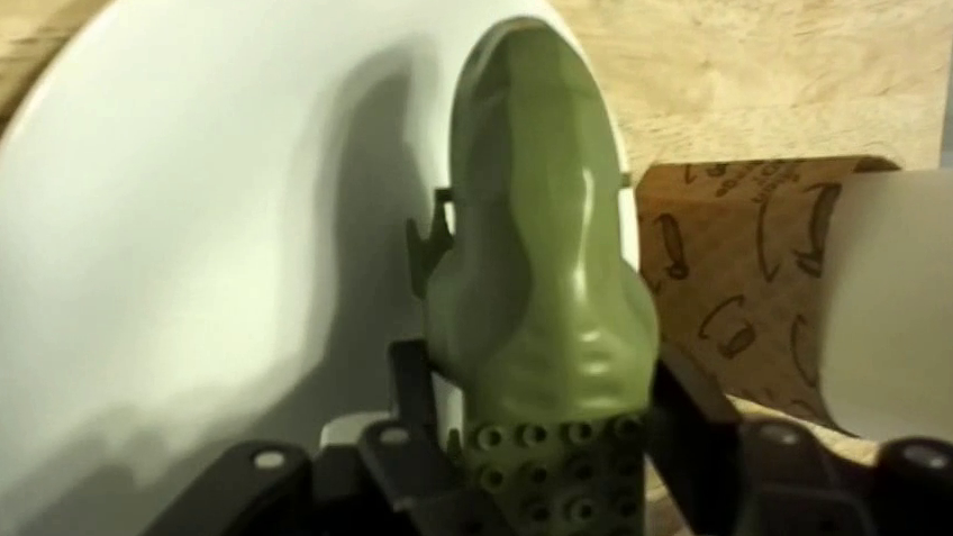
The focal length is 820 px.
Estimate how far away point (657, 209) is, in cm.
24.2
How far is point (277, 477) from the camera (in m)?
0.112
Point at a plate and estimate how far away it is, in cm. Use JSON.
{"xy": [182, 306], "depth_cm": 15.7}
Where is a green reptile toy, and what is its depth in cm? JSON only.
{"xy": [542, 323], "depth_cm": 13.9}
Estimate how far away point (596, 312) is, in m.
0.140
